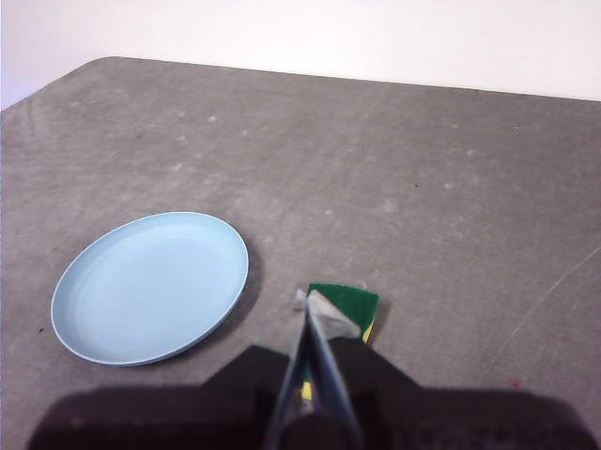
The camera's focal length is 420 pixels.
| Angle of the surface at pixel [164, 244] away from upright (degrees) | 84° |
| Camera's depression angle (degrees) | 43° |
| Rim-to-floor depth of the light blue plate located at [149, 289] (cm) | 2.2 cm |
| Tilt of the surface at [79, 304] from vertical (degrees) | 62° |
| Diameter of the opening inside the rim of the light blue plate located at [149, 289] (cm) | 17.9 cm |
